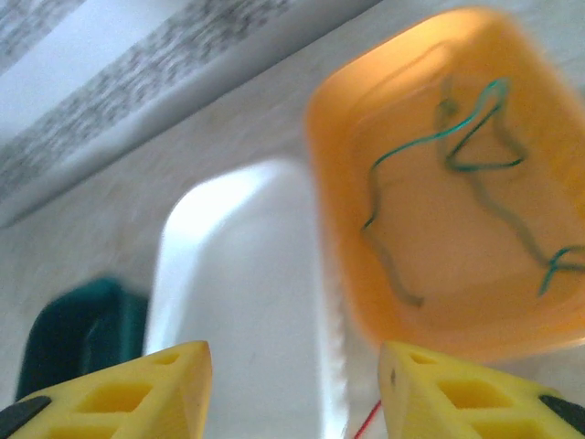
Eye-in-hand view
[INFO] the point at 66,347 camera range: 41 cm
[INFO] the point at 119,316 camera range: 42 cm
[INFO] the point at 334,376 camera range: 23 cm
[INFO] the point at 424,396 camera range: 6 cm
